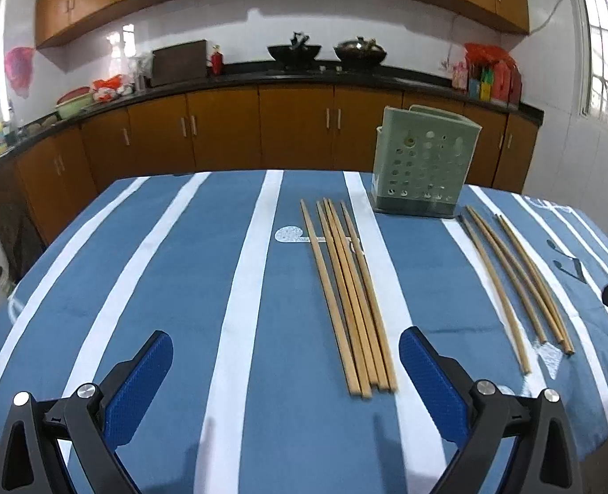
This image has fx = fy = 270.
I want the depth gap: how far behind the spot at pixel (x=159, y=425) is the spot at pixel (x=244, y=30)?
1270 mm.
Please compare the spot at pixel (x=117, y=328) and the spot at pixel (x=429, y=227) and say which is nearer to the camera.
The spot at pixel (x=117, y=328).
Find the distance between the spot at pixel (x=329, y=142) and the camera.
1417 mm.
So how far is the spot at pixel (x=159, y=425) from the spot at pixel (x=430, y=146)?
395 mm.
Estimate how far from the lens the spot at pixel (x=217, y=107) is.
1248 mm.
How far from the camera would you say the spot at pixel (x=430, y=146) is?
303 mm.
